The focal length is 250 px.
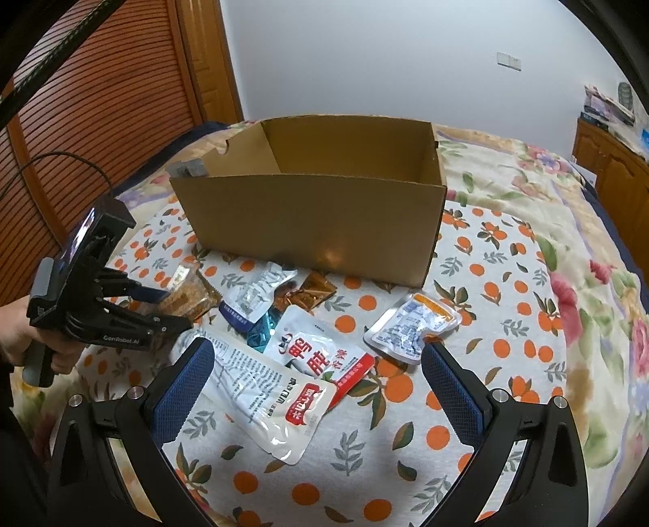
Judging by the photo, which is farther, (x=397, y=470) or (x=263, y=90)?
(x=263, y=90)

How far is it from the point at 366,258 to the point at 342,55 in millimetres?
1697

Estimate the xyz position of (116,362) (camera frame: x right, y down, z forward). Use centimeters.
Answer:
(-25.3, 11.7, 22.1)

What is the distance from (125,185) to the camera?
1.795ft

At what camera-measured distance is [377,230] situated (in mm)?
219

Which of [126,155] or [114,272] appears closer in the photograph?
[114,272]

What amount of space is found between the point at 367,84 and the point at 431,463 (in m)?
1.832

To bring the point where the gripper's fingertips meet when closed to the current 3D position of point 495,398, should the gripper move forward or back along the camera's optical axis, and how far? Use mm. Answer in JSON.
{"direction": "back", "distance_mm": 69}

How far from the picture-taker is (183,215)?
0.440 metres

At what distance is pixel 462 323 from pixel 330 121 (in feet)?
1.186

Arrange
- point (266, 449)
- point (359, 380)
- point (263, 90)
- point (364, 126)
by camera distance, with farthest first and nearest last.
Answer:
1. point (263, 90)
2. point (364, 126)
3. point (359, 380)
4. point (266, 449)

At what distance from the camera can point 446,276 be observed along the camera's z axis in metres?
0.264

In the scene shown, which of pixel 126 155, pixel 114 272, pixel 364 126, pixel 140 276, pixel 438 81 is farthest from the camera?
pixel 438 81

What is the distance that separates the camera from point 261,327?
0.231m

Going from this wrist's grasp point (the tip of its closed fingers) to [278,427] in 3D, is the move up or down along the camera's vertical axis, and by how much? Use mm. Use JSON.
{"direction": "down", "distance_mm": 88}

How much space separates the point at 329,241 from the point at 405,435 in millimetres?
194

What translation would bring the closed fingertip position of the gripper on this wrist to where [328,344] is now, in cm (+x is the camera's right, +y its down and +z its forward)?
(0.8, 3.0, 8.5)

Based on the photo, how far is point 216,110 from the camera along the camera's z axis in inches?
58.09

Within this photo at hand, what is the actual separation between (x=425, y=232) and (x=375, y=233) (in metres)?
0.046

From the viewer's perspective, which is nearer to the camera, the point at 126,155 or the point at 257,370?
the point at 257,370

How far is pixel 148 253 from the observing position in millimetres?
367

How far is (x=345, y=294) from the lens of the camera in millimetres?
266

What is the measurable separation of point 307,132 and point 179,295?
33.7cm

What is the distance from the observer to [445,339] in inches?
8.33

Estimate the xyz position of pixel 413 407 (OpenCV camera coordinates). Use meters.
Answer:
(0.080, 0.115, 0.174)

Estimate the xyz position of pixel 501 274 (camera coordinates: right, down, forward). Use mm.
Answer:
(230, 7, 252)

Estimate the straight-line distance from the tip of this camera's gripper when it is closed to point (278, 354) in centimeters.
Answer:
9.5
